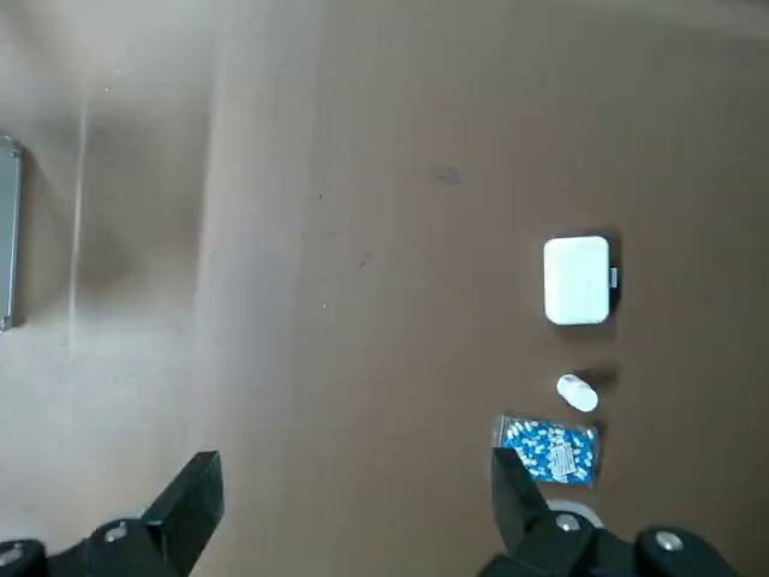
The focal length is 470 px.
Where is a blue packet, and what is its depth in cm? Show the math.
Position in the image: (556, 451)
Endpoints: (498, 445), (597, 457)
Span in pixels = √((597 - 498)² + (457 - 445)²) = 100 px
Real span ≈ 13.5 cm
Distance = focal length × real span / span in pixels = 470 × 13.5 / 100 = 63.5 cm
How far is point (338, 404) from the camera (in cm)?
62.6
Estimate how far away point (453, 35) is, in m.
0.57
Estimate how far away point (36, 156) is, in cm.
58.9
